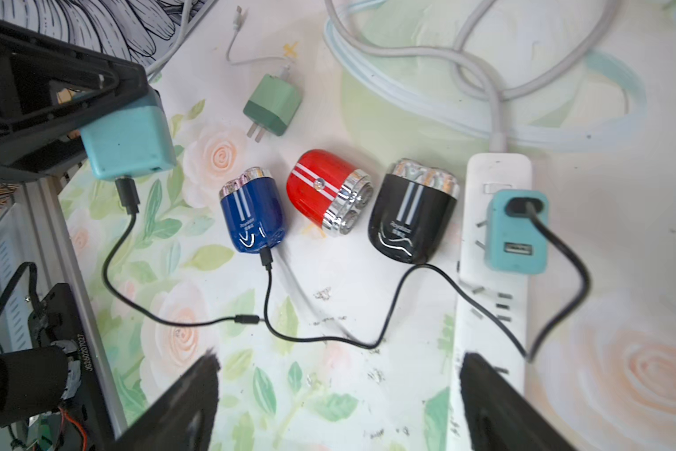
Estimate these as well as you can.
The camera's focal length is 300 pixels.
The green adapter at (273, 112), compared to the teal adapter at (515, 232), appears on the left side in the image.
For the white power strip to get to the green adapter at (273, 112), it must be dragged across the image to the left.
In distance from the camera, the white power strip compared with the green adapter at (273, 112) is closer.
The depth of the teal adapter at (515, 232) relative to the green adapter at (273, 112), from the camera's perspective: closer.
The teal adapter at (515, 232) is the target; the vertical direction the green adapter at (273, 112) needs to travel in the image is down.
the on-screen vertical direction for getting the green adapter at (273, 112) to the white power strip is down
